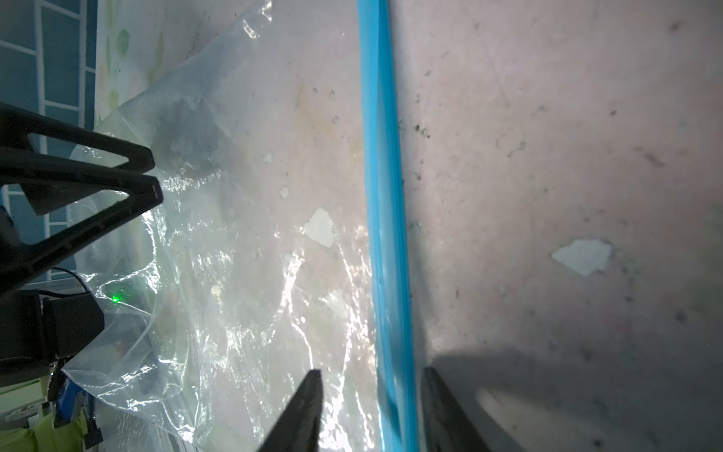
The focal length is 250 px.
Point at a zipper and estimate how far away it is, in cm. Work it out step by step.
Position in the image: (381, 156)
Opposite edges: (368, 227), (405, 224)
Apparent size = sqrt((405 - 368)^2 + (227 - 224)^2) = 37 px
Physical size: about 1.5 cm
Depth = focal length * physical size / apparent size = 250 * 1.5 / 37 = 10.1 cm
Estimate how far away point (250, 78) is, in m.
0.149
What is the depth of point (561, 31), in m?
0.068
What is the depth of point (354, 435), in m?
0.124
